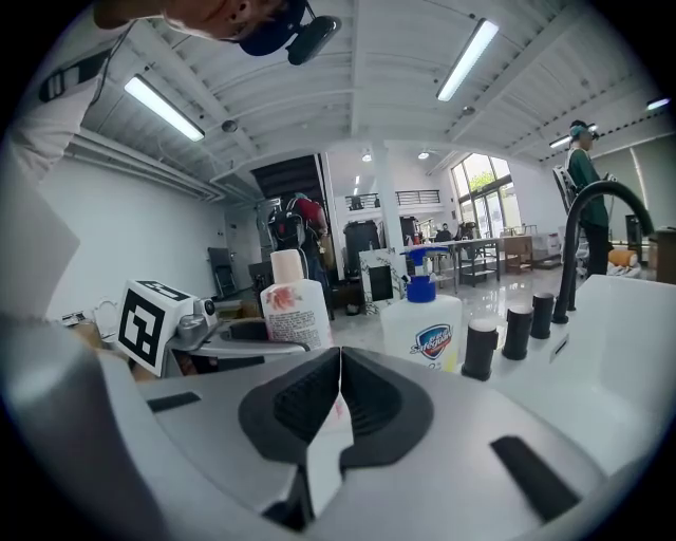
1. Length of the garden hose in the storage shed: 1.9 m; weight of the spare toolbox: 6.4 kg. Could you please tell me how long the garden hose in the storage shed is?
The garden hose in the storage shed is 1.9 m long.
2. What depth does the camera see the spot at pixel (202, 183) at (m)? Tell me briefly.
About 2.3 meters.
3. Estimate how far from the lens the spot at pixel (391, 138) is. In m, please. Tell me briefly.
Close to 2.3 meters.
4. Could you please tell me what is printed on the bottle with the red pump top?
The pump top is actually blue rather than red, and the label on that bottle reads Safeguard.
5. The spot at pixel (323, 146) is how far from the camera (m)? Tell me briefly.
It's roughly 2.3 meters from the lens.
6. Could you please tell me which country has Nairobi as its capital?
Kenya.
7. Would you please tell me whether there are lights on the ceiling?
Yes, there are bright lights on the ceiling.
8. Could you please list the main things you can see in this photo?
I can see a black-tipped gripper, two bottles, a white basin with a curved black faucet, a black-and-white marker, tables, and a few people in a large room.
